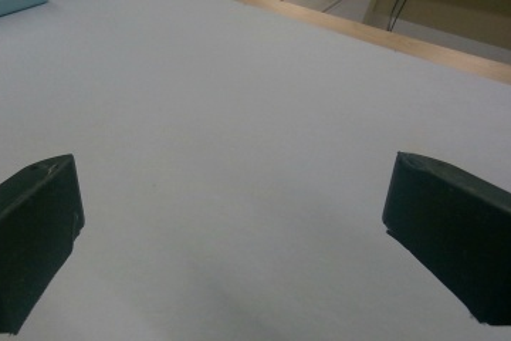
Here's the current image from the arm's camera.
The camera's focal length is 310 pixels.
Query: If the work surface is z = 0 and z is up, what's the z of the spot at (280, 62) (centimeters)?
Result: 0.0 centimetres.
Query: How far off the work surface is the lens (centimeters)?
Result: 16.1 centimetres.
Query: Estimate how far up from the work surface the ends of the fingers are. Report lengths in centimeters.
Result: 7.3 centimetres.
